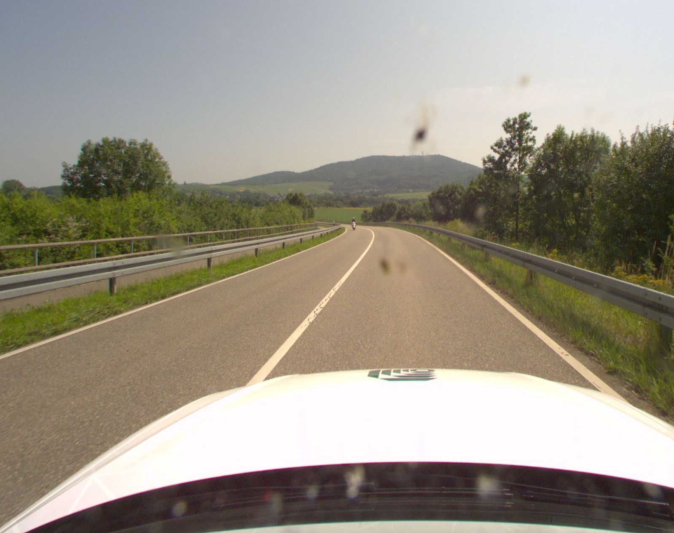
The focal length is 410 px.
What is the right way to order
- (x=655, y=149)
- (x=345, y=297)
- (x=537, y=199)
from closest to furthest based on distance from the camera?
(x=345, y=297) → (x=655, y=149) → (x=537, y=199)

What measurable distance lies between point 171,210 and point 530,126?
1850cm

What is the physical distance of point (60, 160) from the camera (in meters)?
20.1

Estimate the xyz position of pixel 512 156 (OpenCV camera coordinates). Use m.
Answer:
(9.20, -5.57, 19.75)

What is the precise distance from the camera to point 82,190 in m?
20.4

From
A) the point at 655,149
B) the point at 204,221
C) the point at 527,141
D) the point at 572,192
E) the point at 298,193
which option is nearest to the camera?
the point at 655,149

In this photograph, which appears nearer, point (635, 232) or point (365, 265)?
point (635, 232)

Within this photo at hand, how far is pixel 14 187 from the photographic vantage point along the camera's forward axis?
606 inches

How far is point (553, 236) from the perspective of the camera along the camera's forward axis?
56.7 ft

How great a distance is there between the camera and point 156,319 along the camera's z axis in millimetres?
6705

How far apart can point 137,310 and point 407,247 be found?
13752 millimetres

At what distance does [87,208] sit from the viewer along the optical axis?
17258 millimetres

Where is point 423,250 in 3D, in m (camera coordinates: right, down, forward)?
(3.73, -0.65, 17.06)

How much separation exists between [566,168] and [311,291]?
13962 mm

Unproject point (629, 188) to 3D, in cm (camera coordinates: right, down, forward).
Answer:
(771, -197, 963)

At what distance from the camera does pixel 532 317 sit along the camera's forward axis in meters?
5.61

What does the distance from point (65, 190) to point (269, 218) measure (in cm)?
2204

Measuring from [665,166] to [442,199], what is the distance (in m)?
38.4

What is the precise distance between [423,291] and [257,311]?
3086 mm

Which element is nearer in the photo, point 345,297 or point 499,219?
point 345,297

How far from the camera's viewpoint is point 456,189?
4562cm

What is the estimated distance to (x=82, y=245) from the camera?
1476cm

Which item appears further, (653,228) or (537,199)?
(537,199)
